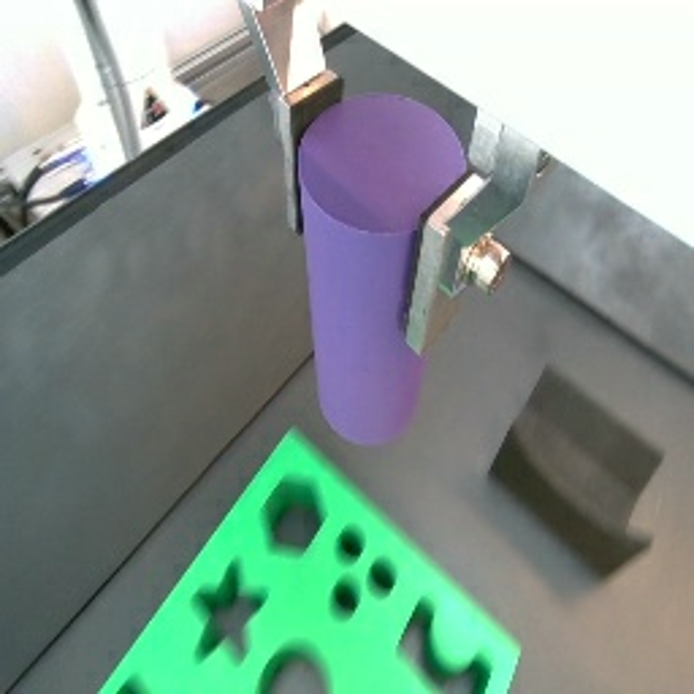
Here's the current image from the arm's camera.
Find a tall purple cylinder and give the pixel. Not visible? Then just say none.
(370, 286)
Estimate depth: the spot at pixel (47, 486).
352 millimeters from the camera.
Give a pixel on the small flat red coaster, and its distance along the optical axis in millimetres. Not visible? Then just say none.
none
Give me the range from the camera to the spot at pixel (218, 267).
Depth: 427 millimeters.
